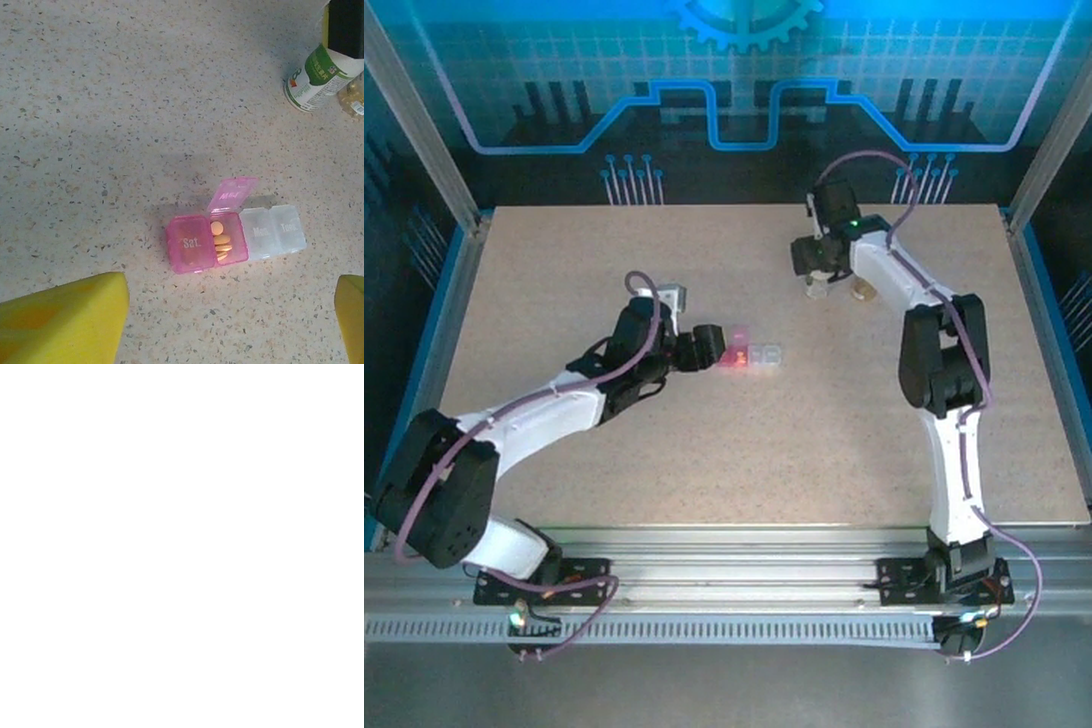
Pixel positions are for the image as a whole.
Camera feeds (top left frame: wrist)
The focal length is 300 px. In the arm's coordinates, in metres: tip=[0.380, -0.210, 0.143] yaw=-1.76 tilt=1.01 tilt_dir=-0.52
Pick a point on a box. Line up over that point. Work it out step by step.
Box: pixel (234, 236)
Going straight down, the gripper lands at: (141, 308)
Offset right in the image: about 0.057 m
Offset up in the image: about 0.051 m
Image right, in the arm's axes = (cos(yaw), sin(yaw)) = (cos(-1.76), sin(-1.76)) = (-0.188, -0.982)
Image up, in the arm's axes = (-sin(yaw), cos(yaw)) = (0.982, -0.188)
Move = offset right * image right + offset up * image up = 0.057 * (-0.188, -0.982) + 0.051 * (0.982, -0.188) = (0.039, -0.066) m
Target = tip + move = (0.380, -0.210) + (0.039, -0.066) = (0.419, -0.276) m
Distance to move = sqrt(0.039^2 + (-0.066)^2) = 0.077 m
Lined up before moving (within 0.02 m)? 0.077 >= 0.02, so no
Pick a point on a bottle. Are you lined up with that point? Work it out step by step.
Bottle: pixel (318, 76)
Going straight down, the gripper lands at: (141, 308)
Offset right in the image: about 0.137 m
Offset up in the image: about 0.223 m
Image right, in the arm's axes = (cos(yaw), sin(yaw)) = (cos(-1.76), sin(-1.76)) = (-0.188, -0.982)
Image up, in the arm's axes = (-sin(yaw), cos(yaw)) = (0.982, -0.188)
Move = offset right * image right + offset up * image up = 0.137 * (-0.188, -0.982) + 0.223 * (0.982, -0.188) = (0.193, -0.176) m
Target = tip + move = (0.380, -0.210) + (0.193, -0.176) = (0.573, -0.386) m
Distance to move = sqrt(0.193^2 + (-0.176)^2) = 0.261 m
Lined up (within 0.02 m)? 0.261 >= 0.02, so no
